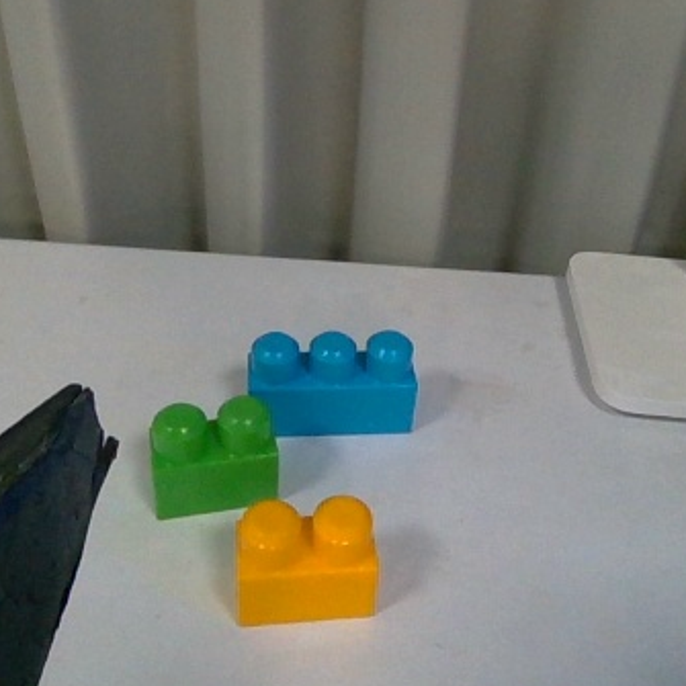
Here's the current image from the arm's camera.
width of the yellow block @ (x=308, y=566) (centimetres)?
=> 6.3 cm
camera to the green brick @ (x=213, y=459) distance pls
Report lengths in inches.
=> 16.3 in
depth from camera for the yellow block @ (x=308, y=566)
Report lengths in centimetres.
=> 36.7 cm
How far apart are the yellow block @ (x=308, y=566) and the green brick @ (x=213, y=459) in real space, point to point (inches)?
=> 3.1 in
